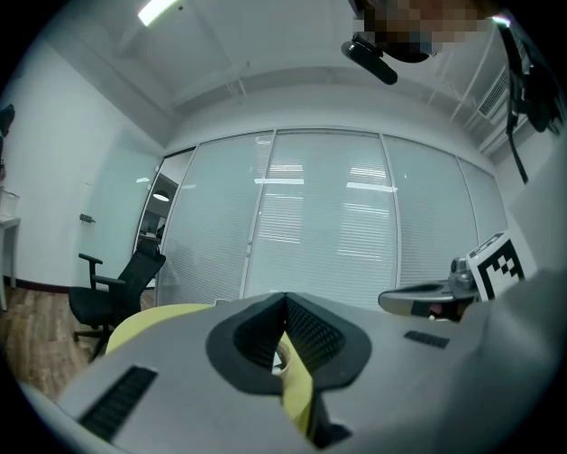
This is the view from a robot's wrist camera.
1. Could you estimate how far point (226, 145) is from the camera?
134.3 centimetres
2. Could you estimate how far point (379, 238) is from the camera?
83.9 centimetres
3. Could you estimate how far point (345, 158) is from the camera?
104.7 centimetres
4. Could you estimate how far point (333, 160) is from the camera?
105.9 centimetres
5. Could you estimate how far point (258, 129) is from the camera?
130.0 centimetres
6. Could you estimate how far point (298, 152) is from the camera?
114.0 centimetres
